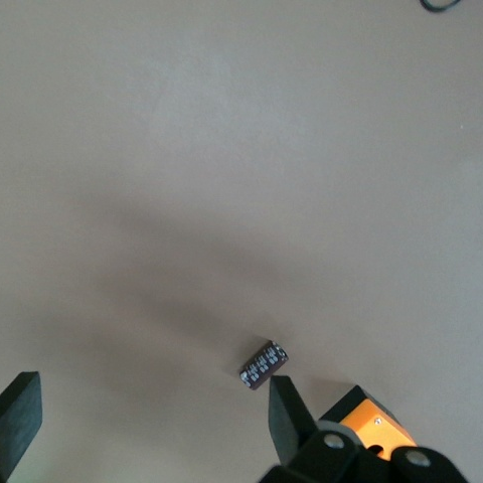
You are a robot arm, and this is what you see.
Q: How much reach is still needed along the approach axis to get level with the orange box at pixel (368,428) in millimeters?
A: 273
Q: Measure the sideways offset of the orange box at pixel (368,428) from the jaws. Use millimeters. Count left as positive.
A: -232
